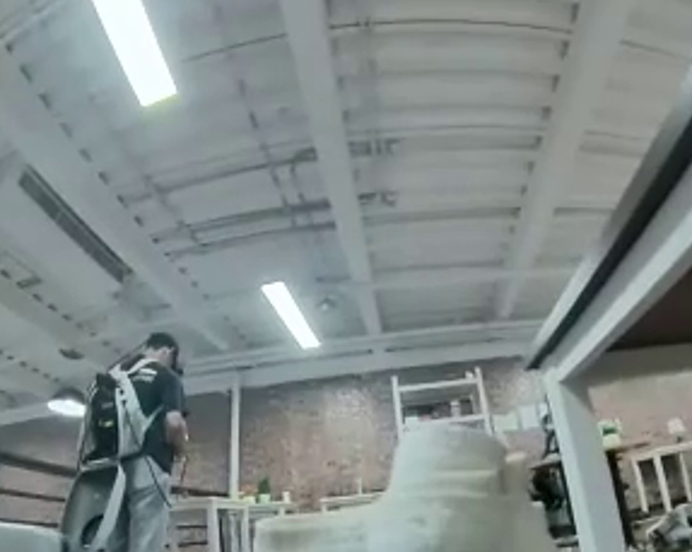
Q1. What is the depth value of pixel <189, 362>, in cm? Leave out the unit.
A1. 466.3

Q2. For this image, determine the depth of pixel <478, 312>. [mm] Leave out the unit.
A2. 4568

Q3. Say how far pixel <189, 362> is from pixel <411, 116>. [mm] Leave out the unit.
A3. 3884

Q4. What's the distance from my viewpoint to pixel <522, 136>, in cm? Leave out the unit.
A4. 265.5

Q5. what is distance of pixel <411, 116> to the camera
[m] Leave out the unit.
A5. 2.614

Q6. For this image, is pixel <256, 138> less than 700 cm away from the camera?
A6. Yes

